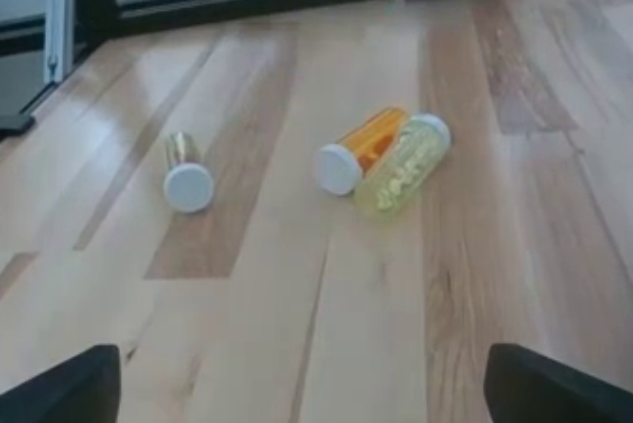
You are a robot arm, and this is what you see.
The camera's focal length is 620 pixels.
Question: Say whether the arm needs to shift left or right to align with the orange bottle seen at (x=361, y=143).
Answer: right

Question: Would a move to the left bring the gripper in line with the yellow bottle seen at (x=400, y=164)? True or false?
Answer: false

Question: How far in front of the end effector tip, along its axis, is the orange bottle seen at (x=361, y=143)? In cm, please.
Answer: 22.9 cm

